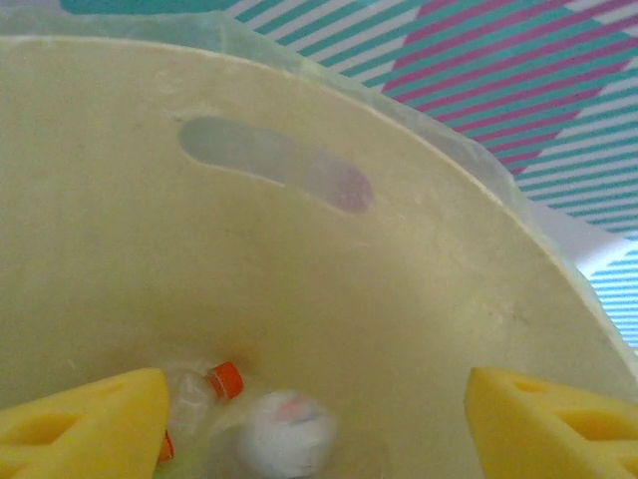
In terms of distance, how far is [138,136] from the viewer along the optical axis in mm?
159

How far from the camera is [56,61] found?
0.128 metres

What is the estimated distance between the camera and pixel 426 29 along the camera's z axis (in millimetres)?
169

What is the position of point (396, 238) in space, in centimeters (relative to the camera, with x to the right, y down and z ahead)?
(3.6, -0.1, 16.9)

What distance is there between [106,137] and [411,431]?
191 millimetres

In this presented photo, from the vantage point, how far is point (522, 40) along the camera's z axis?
0.534ft

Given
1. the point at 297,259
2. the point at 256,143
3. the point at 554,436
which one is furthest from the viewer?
the point at 297,259

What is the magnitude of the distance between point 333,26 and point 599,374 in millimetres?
170

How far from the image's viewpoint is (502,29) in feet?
0.530

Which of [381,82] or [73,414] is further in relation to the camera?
[381,82]

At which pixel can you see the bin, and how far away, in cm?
[300,279], 22.3 cm

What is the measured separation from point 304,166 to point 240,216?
0.170 ft

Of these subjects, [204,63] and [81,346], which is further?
[81,346]

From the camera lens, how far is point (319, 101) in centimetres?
14.4

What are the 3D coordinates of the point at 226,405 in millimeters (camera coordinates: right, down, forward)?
(-70, 134, 316)

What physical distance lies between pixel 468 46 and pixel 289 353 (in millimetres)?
211

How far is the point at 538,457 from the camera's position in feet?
0.216

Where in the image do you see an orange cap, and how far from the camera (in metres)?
[228, 380], 0.319 metres

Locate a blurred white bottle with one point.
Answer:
[286, 431]

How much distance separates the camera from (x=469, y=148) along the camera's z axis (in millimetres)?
207
